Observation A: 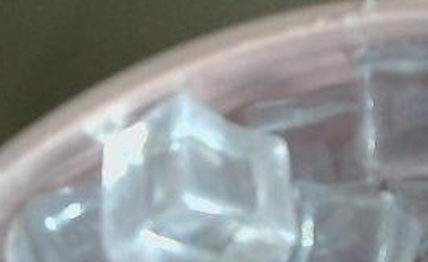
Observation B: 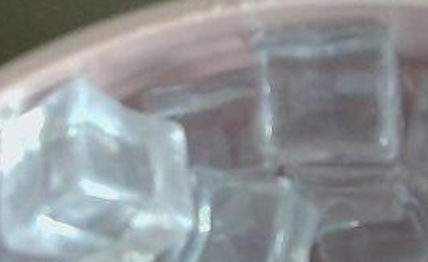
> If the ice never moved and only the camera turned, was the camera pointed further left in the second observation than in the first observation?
no
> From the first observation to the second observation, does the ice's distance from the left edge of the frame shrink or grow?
shrink
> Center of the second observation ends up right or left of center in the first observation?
right
